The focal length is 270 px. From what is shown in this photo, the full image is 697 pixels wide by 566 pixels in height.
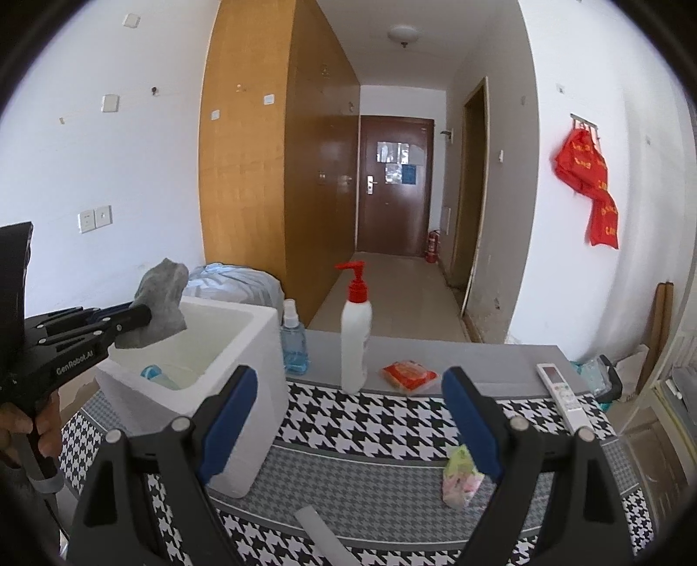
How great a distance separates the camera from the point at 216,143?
122.2 centimetres

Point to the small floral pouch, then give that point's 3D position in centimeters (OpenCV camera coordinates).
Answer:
(461, 476), at (12.5, 20.0, 22.7)

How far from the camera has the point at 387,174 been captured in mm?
3425

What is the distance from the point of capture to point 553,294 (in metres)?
1.13

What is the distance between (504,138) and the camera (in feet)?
4.11

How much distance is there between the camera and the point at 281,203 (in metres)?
1.32

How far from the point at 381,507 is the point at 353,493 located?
36mm

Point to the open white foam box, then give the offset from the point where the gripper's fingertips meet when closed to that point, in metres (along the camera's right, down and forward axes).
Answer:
(204, 348), offset (-0.199, 0.035, 0.195)

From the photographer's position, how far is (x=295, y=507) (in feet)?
0.71

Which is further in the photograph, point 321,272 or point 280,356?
point 321,272

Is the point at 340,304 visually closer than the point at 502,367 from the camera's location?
No

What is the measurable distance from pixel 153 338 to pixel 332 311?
2051mm

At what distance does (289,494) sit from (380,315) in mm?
1999

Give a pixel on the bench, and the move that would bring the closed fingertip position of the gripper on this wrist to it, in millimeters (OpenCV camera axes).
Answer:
(370, 435), offset (27, 148, 191)

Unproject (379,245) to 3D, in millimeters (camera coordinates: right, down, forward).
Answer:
(441, -745, 3852)

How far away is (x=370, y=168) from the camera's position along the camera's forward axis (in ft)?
11.25

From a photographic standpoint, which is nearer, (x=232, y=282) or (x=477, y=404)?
(x=477, y=404)

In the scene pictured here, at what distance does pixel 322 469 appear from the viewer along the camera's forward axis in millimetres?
269

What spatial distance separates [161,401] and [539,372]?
1.854 ft

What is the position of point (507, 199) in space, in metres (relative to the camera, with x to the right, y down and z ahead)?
(0.950, -0.586, 1.324)
